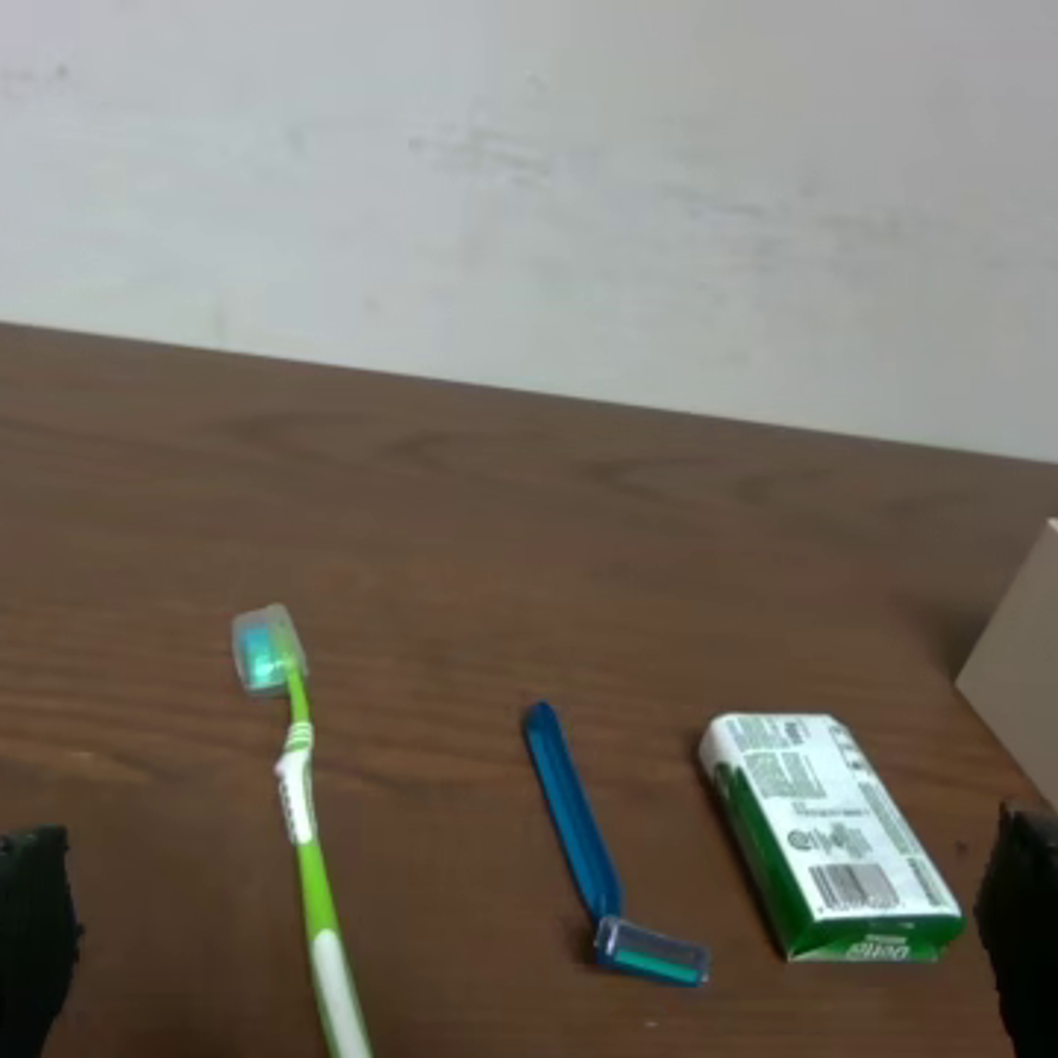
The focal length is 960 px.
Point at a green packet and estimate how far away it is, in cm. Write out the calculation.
Position in the image: (850, 886)
Opposite edges: (764, 715), (886, 959)
Apparent span = √((886 − 764)² + (959 − 715)²) = 273 px
Actual span ≈ 8.7 cm
Distance from the camera = focal length × actual span / apparent span = 960 × 8.7 / 273 = 30.6 cm
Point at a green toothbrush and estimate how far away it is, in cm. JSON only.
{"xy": [271, 659], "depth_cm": 34.5}
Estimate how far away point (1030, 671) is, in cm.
39.4
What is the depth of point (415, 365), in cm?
60.9
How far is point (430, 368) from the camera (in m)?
0.61
